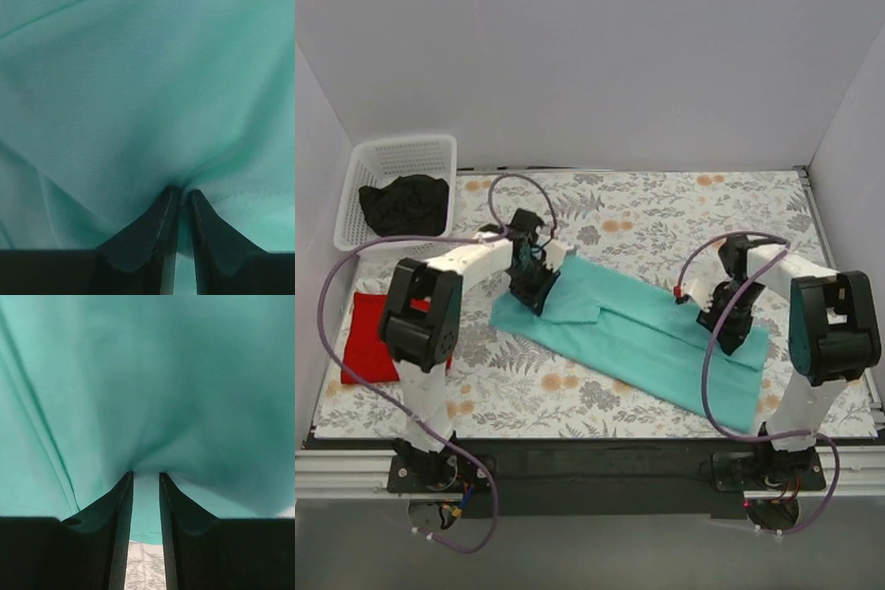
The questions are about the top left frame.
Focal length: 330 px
Prompt: How far laterally do the gripper fingers have to travel to be aligned with the fabric @ x=175, y=100?
Response: left 0.3 centimeters

Prompt: How much approach distance remains between the fingertips and the fabric @ x=175, y=100?
Response: about 2.2 centimeters

